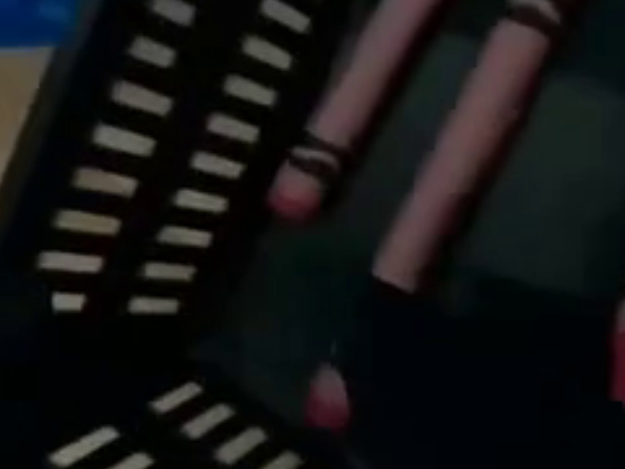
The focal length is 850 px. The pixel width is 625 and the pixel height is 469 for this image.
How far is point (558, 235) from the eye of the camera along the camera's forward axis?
0.446 feet

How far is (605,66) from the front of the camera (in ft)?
0.439

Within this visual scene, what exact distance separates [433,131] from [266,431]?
5.6 centimetres

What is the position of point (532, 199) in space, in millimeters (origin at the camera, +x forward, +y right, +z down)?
(137, 32, -6)

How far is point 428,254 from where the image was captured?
14.0cm

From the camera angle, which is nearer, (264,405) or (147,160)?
(147,160)

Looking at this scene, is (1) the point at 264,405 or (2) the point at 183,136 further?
(1) the point at 264,405

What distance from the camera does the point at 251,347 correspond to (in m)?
0.153

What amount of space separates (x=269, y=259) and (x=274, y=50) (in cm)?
3.7

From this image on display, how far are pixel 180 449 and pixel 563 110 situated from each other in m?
0.077

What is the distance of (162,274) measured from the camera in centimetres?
14.2

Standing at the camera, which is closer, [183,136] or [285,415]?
[183,136]

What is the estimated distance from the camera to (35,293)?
0.312 feet

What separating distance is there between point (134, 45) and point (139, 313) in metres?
0.047

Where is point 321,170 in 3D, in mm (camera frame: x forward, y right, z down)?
(142, 1, -11)

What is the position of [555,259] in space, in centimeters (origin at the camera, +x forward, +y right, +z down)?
(13.6, 3.5, 0.3)

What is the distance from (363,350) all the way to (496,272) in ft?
0.138

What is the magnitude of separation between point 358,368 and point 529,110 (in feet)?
0.179

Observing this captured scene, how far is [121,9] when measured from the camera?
0.110 m

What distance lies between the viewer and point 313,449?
0.474 feet

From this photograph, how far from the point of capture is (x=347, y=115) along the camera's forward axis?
141mm
